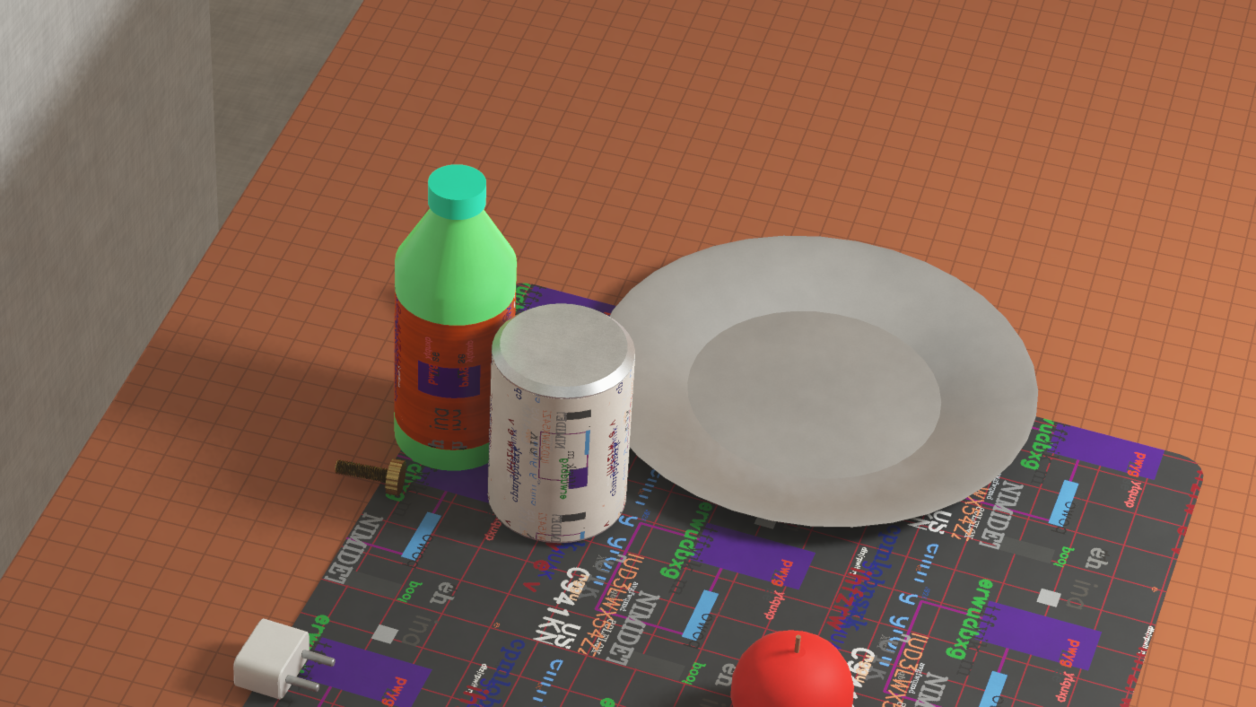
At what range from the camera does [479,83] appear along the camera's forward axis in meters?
2.064

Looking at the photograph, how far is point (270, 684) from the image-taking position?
1.647 m

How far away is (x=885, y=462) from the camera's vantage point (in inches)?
71.10

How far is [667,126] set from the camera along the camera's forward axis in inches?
80.27

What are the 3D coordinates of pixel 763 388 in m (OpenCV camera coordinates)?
(0.075, 0.020, 1.848)

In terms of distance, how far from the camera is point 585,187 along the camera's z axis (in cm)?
198.8

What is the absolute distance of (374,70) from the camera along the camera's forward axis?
2069mm

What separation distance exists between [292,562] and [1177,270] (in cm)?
57.0

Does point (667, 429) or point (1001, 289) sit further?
point (1001, 289)

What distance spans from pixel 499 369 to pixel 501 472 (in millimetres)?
67

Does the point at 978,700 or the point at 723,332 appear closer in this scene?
the point at 978,700

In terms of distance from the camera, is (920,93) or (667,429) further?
(920,93)

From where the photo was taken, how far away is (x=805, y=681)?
1610 millimetres

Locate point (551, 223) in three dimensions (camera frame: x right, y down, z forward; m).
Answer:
(-0.045, -0.077, 1.960)

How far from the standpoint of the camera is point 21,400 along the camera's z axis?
92.39 inches

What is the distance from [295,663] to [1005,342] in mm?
463

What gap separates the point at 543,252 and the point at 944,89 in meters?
0.307
